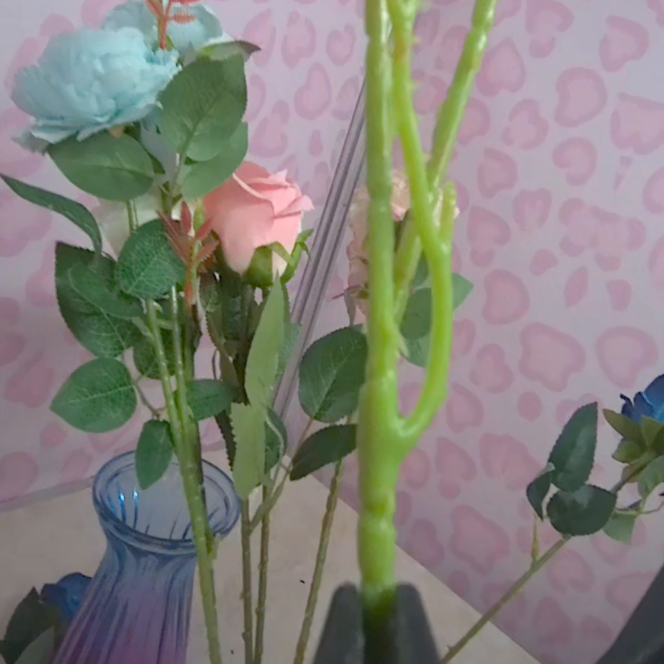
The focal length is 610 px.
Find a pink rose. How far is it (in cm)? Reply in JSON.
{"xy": [258, 207], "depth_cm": 30.8}
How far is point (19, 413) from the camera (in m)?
0.672
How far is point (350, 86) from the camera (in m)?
0.905
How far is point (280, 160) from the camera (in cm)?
84.7
